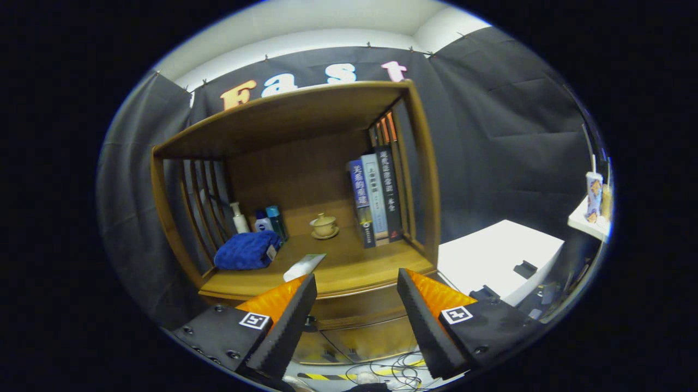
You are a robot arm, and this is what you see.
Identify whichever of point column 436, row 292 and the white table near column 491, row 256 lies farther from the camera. white table near column 491, row 256
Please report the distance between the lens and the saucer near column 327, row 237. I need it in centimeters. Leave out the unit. 54.9
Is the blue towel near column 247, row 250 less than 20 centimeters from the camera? no
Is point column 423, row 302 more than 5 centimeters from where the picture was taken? yes
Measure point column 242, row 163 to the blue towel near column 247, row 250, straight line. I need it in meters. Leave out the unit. 0.385
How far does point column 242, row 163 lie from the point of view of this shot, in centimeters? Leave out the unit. 56.3
